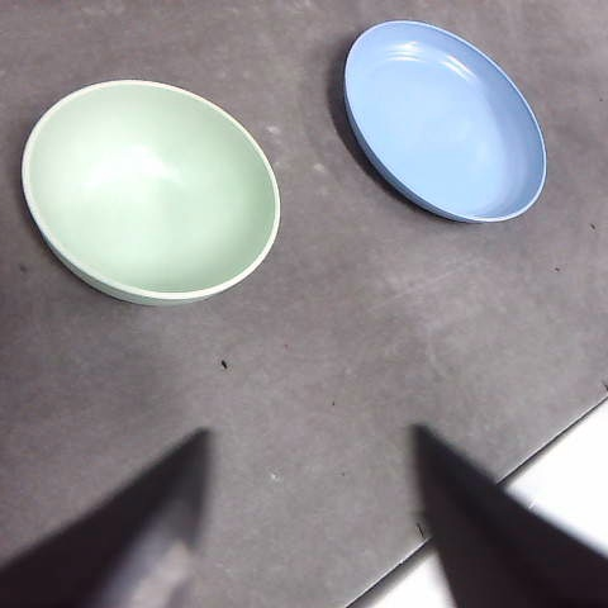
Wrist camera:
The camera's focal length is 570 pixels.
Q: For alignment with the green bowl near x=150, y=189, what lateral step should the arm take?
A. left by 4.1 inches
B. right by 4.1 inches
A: A
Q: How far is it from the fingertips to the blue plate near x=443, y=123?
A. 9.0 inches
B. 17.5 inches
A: B
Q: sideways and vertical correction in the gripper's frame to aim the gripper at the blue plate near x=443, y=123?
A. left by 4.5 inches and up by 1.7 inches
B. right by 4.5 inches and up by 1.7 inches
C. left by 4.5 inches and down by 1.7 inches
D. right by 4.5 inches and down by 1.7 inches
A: B
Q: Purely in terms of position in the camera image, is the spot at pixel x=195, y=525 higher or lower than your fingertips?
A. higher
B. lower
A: B
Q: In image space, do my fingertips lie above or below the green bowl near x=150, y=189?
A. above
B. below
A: B
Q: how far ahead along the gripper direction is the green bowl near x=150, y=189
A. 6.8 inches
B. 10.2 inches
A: B
